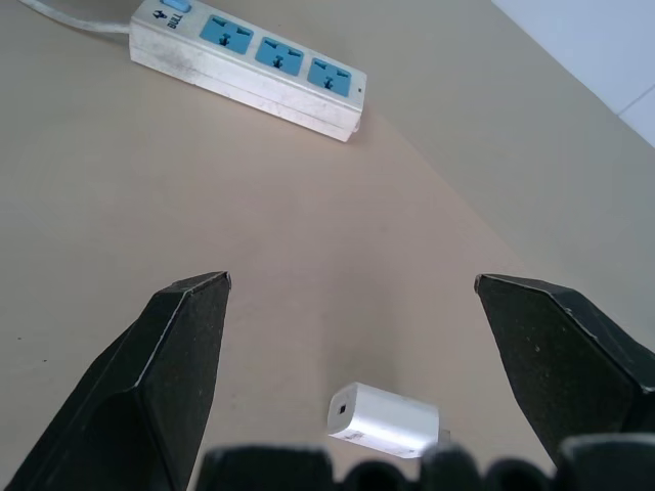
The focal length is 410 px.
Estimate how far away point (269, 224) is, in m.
0.278
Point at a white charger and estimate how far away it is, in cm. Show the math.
Pixel: (396, 425)
Endpoints: (329, 405), (438, 438)
Size in the image = √((438 - 329)² + (438 - 405)²) = 114 px
True size ≈ 6.0 cm
Depth = focal length · true size / size in the image = 410 · 6.0 / 114 = 21.6 cm
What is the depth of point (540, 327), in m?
0.076
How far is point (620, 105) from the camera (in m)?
0.553
